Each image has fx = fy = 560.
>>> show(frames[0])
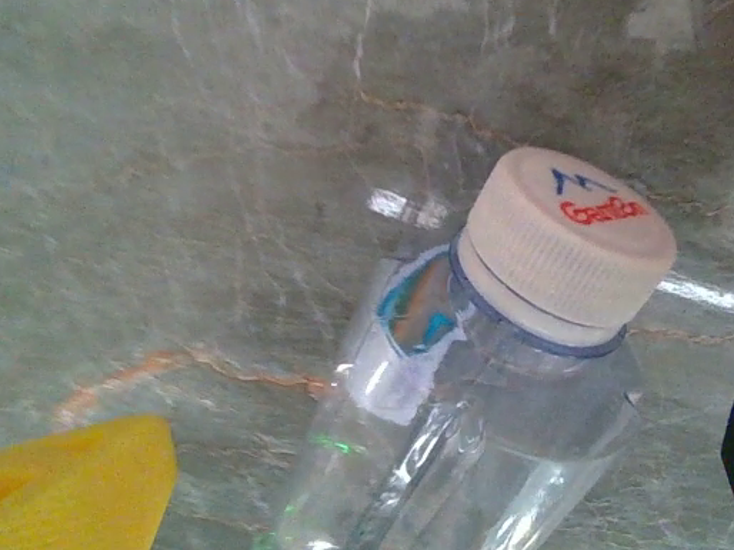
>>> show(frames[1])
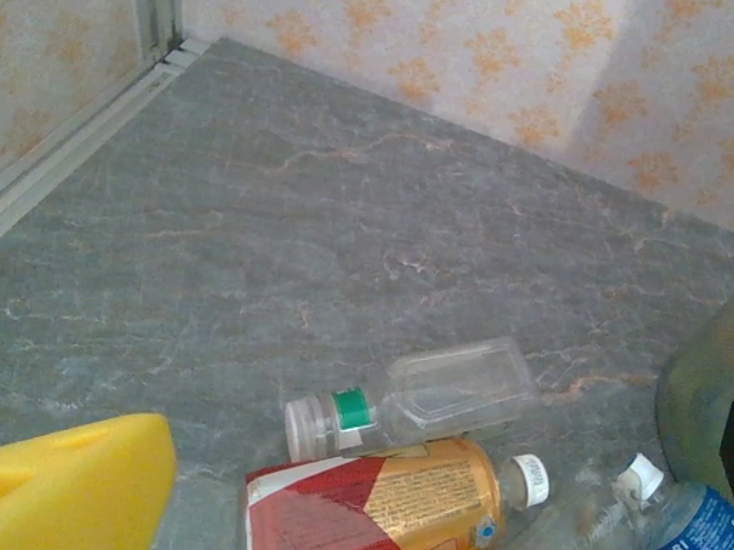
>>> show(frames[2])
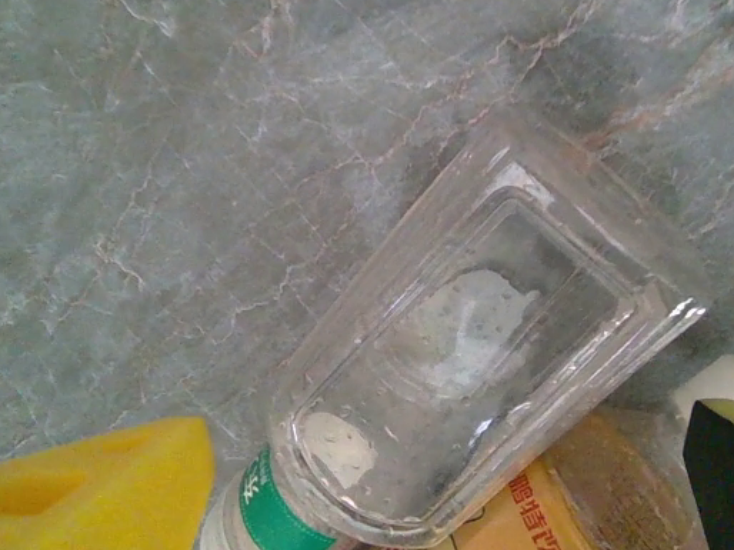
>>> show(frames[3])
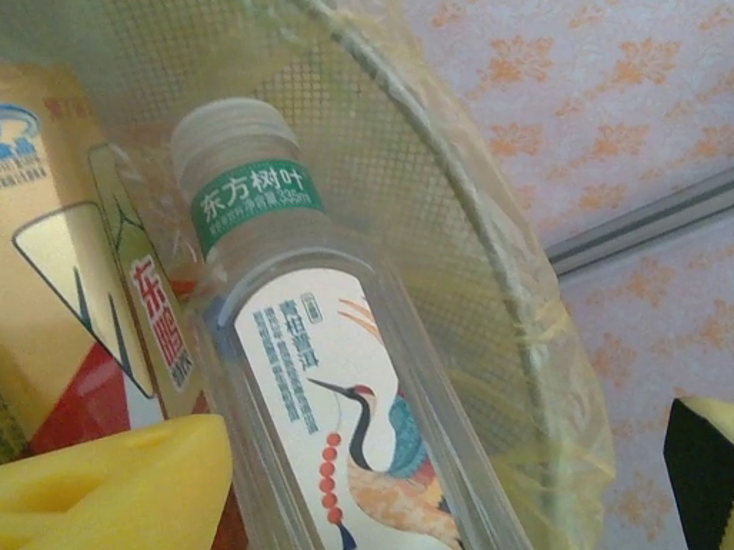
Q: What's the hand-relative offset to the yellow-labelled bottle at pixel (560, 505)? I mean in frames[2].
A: Right by 26 mm; down by 40 mm; forward by 16 mm.
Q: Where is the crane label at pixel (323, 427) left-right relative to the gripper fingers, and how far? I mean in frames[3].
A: Left by 27 mm.
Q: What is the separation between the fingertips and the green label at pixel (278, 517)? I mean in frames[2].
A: 84 mm.
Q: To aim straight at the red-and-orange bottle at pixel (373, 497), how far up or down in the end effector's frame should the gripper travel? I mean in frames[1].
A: Down by 191 mm.
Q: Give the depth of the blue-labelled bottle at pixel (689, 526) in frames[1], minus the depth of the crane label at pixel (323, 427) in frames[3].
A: 223 mm.
